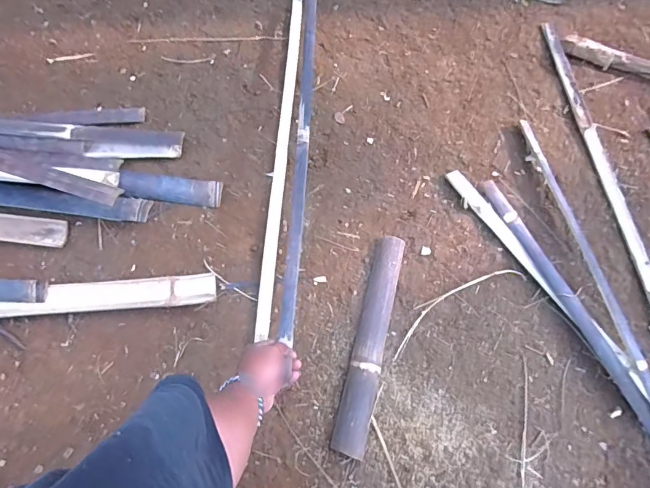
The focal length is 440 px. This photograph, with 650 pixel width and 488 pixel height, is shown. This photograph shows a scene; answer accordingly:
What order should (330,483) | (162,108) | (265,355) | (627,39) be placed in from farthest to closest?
(627,39) → (162,108) → (330,483) → (265,355)

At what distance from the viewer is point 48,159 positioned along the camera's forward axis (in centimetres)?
82.5

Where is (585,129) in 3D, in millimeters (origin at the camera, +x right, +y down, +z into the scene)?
(599, -264, 1067)

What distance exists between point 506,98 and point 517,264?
0.431m

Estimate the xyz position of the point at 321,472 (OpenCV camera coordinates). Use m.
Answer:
(-0.007, 0.371, 0.714)

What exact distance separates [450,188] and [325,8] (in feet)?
1.915

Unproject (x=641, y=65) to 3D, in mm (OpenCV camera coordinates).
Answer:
(777, -440, 1150)

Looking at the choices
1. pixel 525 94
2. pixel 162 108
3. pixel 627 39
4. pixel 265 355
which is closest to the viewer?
pixel 265 355

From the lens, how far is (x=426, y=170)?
3.234 ft

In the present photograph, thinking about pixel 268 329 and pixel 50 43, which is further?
pixel 50 43

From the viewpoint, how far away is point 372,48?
1.103 m

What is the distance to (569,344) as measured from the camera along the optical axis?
34.19 inches

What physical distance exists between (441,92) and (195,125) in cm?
58.2

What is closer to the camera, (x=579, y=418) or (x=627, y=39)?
(x=579, y=418)

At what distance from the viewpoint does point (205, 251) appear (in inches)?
33.44

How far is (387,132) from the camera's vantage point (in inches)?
39.67

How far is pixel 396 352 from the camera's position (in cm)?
81.0

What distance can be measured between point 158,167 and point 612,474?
1.006 m

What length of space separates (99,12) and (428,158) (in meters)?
0.862

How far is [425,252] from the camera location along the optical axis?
35.09 inches

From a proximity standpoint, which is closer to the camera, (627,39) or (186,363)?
(186,363)

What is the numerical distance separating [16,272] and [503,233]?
0.966 metres

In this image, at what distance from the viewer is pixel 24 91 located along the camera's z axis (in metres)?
0.914
